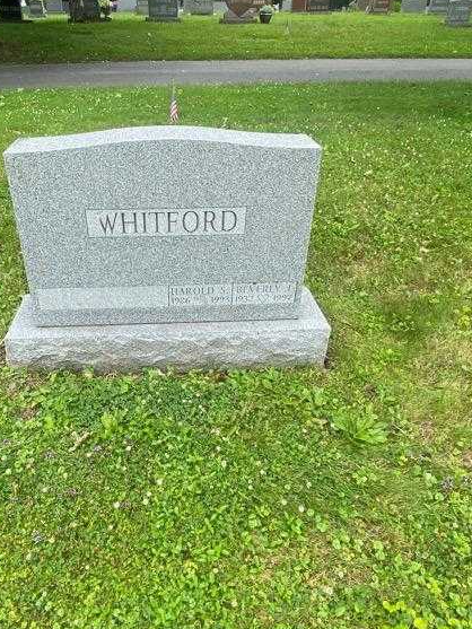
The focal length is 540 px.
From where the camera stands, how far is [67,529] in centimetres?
268

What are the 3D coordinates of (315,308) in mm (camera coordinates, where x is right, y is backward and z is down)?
(543, -3899, -41)

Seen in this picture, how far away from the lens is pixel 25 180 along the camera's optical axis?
309cm

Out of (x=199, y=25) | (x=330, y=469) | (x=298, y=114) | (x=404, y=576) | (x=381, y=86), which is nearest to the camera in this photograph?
(x=404, y=576)

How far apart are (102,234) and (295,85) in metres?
10.1

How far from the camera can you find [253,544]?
2.69 meters

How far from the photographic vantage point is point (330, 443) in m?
3.28

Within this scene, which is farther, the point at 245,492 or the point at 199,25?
the point at 199,25

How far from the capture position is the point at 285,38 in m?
20.4

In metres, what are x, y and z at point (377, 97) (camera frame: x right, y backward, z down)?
(2.72, -10.95, -4.25)

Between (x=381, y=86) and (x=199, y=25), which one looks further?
(x=199, y=25)

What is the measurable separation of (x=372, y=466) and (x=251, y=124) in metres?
6.69

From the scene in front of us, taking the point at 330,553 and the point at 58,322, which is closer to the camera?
the point at 330,553

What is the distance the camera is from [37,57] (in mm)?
15204

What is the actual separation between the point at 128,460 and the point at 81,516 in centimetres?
42

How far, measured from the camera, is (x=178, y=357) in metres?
3.72

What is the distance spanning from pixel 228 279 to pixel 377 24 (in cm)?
2781

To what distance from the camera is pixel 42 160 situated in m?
3.05

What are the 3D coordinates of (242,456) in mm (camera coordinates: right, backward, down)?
(23, -3134, 814)

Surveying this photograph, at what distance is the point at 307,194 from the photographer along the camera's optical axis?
3.38 metres

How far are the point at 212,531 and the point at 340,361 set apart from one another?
166cm

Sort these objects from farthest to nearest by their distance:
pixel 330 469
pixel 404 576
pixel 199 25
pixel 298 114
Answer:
pixel 199 25, pixel 298 114, pixel 330 469, pixel 404 576

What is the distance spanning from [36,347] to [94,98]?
8.05 meters
